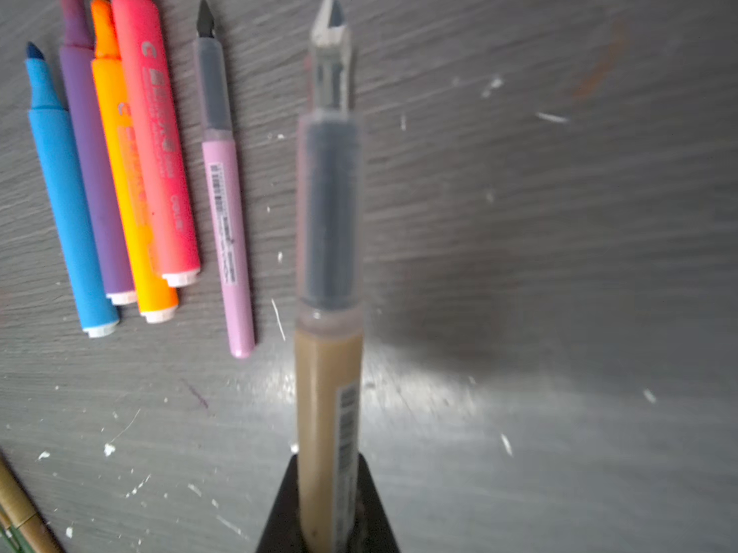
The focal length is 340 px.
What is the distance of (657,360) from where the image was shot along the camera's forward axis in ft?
0.349

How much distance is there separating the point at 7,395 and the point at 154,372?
0.150 metres

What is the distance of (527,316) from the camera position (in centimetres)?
11.2

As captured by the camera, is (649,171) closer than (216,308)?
Yes

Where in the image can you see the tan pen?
(328, 390)

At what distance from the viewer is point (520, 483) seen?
4.90 inches

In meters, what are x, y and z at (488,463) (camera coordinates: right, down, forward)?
(0.041, 0.063, 0.126)

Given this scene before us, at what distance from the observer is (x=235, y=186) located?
0.118 m

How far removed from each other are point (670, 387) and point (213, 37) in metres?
0.177

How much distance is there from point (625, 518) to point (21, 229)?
0.292m

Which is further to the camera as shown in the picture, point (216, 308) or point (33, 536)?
point (33, 536)

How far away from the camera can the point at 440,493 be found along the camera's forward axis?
133 millimetres

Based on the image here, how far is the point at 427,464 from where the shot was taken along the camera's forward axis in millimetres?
132

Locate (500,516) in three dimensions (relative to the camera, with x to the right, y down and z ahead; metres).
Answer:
(0.047, 0.082, 0.129)

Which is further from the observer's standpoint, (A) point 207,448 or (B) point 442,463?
(A) point 207,448

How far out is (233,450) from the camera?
0.156 m

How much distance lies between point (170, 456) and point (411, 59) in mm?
205

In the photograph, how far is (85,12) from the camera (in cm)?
12.2
